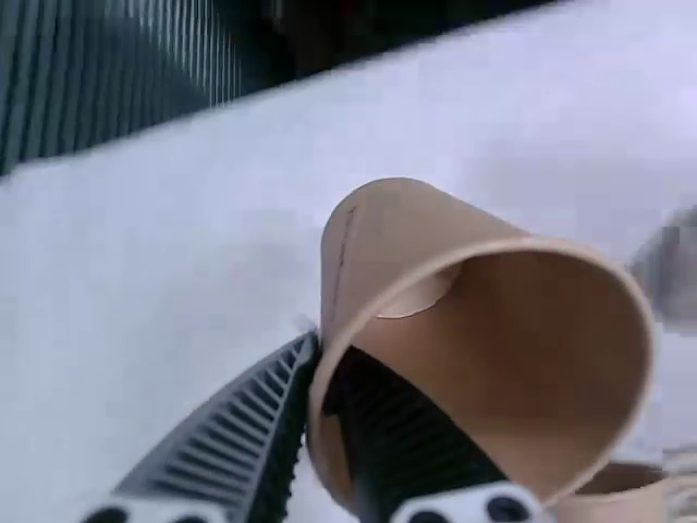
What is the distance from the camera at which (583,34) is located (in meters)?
0.357

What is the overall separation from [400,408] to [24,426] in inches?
16.72

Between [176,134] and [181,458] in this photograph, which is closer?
[181,458]

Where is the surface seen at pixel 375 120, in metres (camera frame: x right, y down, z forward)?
(0.030, -0.106, 0.390)

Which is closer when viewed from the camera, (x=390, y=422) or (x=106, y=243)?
(x=390, y=422)

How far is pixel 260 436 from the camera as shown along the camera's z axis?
98mm

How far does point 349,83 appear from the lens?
1.322 ft

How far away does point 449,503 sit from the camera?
0.262 feet

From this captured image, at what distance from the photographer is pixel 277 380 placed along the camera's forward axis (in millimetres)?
115

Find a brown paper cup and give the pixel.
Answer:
[480, 327]

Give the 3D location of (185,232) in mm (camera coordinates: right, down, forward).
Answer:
(-127, -19, 415)

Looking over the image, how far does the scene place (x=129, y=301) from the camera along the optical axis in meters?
0.416

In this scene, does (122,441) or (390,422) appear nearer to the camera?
(390,422)

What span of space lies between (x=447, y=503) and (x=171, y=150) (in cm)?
41.5

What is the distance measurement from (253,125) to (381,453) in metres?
0.365

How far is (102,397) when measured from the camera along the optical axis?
401mm

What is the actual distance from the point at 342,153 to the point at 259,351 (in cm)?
16.6

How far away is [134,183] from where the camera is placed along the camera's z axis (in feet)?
1.450
